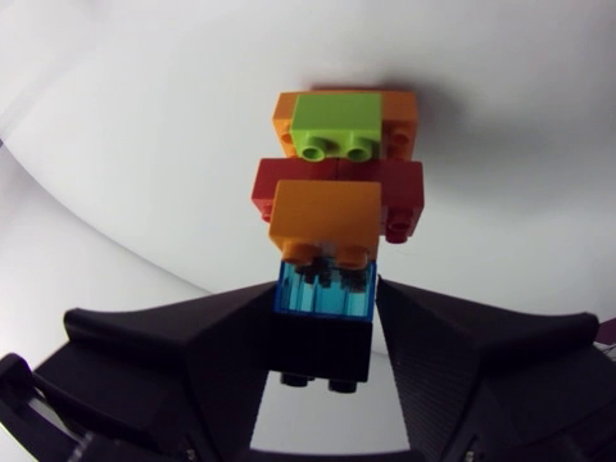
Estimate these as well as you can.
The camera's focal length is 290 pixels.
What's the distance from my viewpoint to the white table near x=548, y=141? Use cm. 10.6 centimeters.
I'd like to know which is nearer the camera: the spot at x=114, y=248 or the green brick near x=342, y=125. The green brick near x=342, y=125.
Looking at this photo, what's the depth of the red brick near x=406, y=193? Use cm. 8.4 centimeters.
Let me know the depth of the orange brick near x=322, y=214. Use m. 0.073 meters.
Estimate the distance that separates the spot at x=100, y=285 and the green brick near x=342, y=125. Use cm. 81.8 centimeters.
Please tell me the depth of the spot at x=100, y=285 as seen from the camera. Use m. 0.633 meters.
